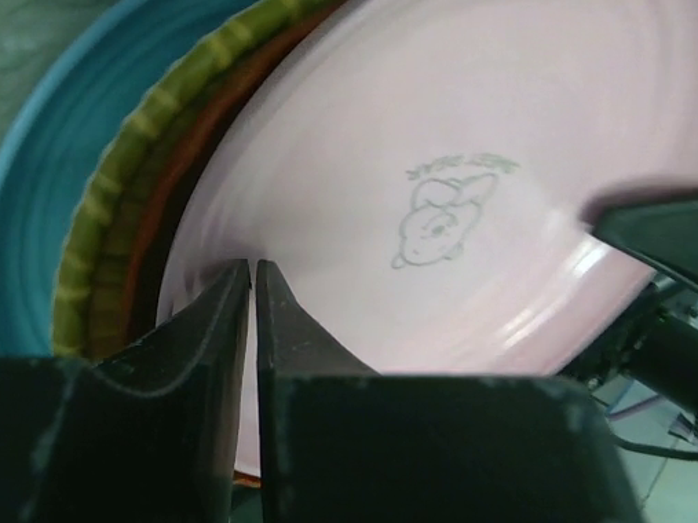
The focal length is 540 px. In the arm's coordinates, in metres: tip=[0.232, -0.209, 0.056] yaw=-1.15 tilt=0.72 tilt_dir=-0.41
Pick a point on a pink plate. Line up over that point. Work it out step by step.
Pink plate: at (416, 168)
Where the gripper would land: (184, 212)
Error right in the image ~ 0.054 m
Error up in the image ~ 0.022 m
Image right, in the arm's axes = (cos(yaw), sin(yaw)) = (cos(-1.15), sin(-1.15)) = (0.408, -0.913)
Image up, in the arm's axes = (-sin(yaw), cos(yaw)) = (0.913, 0.408)
Move = error right * image right + error up * image up = 0.054 * (0.408, -0.913) + 0.022 * (0.913, 0.408) = (0.042, -0.040) m
Goal = tip + move = (0.232, -0.209) + (0.042, -0.040) = (0.274, -0.249) m
Length of the move = sqrt(0.042**2 + (-0.040)**2) = 0.058 m
Lined up before moving (within 0.02 m)? 0.058 >= 0.02, so no
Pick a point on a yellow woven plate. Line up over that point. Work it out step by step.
Yellow woven plate: at (95, 262)
Where the gripper would land: (184, 212)
Error right in the image ~ -0.041 m
Error up in the image ~ 0.014 m (measured in the arm's xy plane; from this camera angle, the point appears below the landing spot)
Image right, in the arm's axes = (cos(yaw), sin(yaw)) = (cos(-1.15), sin(-1.15)) = (0.408, -0.913)
Image up, in the arm's axes = (-sin(yaw), cos(yaw)) = (0.913, 0.408)
Move = error right * image right + error up * image up = -0.041 * (0.408, -0.913) + 0.014 * (0.913, 0.408) = (-0.004, 0.043) m
Goal = tip + move = (0.232, -0.209) + (-0.004, 0.043) = (0.228, -0.166) m
Length of the move = sqrt((-0.004)**2 + 0.043**2) = 0.043 m
Lined up before moving (within 0.02 m)? 0.043 >= 0.02, so no
